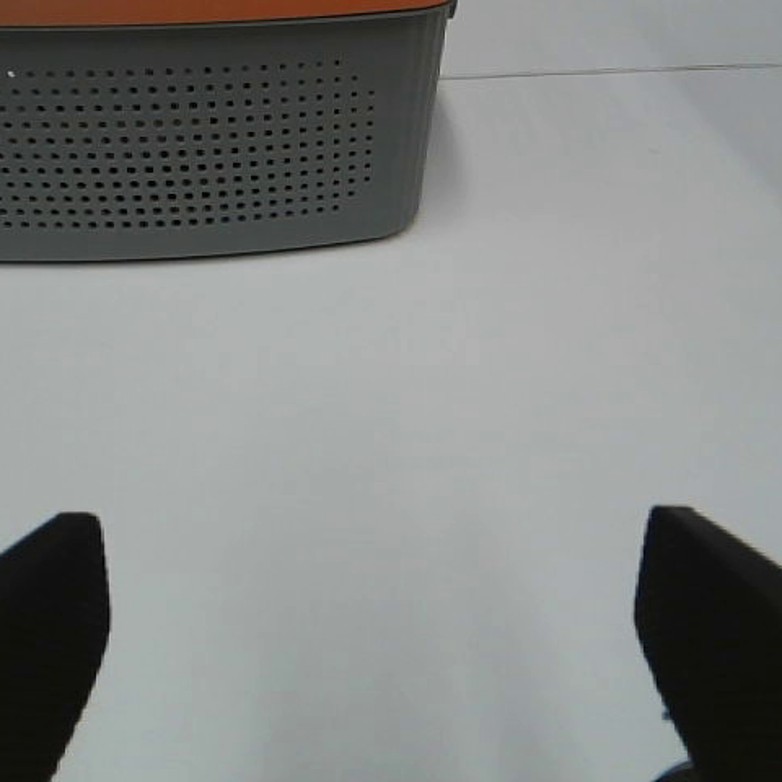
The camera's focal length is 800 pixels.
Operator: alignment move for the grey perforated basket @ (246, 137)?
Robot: Left: 6.8 cm; up: 2.4 cm
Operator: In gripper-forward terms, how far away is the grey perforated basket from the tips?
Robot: About 38.4 cm
